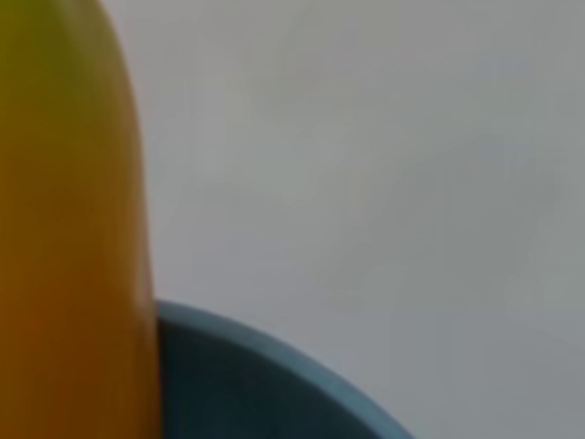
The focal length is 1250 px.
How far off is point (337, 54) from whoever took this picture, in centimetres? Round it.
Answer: 32 centimetres
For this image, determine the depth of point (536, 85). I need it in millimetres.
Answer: 306 millimetres
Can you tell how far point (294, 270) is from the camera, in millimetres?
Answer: 293 millimetres
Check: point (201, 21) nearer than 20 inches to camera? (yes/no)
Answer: yes
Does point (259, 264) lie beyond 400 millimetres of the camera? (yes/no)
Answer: no
